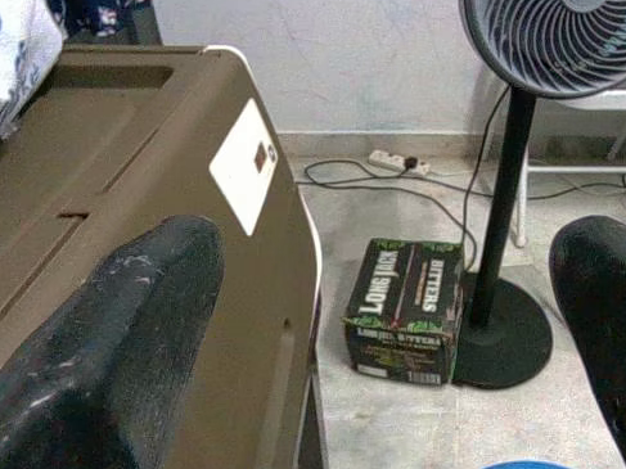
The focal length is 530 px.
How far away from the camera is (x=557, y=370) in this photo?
36.62 inches

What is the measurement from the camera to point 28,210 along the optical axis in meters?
0.24

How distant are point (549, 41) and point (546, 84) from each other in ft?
0.16

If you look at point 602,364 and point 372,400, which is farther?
point 372,400

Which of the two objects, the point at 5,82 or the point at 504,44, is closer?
the point at 5,82

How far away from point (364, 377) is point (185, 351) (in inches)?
35.67

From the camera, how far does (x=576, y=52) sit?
57.7cm

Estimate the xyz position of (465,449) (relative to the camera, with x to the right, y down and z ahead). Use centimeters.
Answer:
(25.0, 35.0, 84.2)

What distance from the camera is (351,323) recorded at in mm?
886

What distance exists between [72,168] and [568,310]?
0.24 meters

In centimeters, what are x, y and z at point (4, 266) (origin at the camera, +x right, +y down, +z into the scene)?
(-10.6, 1.1, 18.9)

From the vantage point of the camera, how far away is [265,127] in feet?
1.18

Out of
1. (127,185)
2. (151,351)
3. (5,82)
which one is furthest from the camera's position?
(5,82)

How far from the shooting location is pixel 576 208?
4.211ft

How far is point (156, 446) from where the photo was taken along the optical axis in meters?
0.07

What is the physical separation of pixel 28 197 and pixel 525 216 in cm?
111.3

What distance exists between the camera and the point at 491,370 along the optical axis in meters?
0.93

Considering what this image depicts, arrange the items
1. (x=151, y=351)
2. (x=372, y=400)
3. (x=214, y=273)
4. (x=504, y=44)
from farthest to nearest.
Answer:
(x=372, y=400), (x=504, y=44), (x=214, y=273), (x=151, y=351)

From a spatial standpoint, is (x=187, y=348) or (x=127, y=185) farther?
(x=127, y=185)

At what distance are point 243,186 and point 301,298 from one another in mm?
106

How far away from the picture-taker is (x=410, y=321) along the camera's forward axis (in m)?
0.86

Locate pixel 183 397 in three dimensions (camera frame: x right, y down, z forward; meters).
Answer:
(-0.021, 0.027, 0.088)

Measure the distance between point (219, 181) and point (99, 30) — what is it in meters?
0.74
